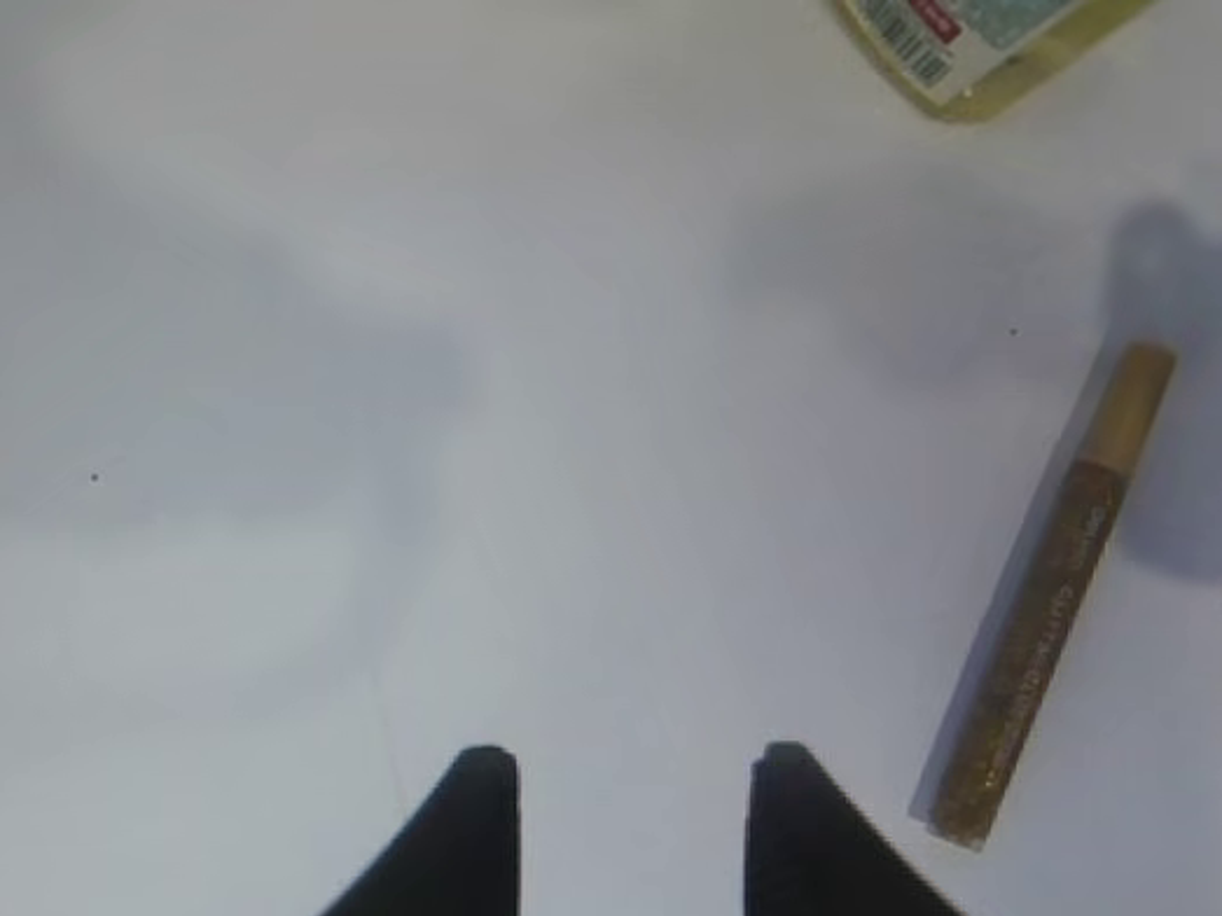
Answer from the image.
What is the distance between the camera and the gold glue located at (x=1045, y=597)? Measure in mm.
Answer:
Depth: 280 mm.
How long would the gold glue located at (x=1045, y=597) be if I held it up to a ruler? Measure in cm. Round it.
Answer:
I'd guess 13 cm.
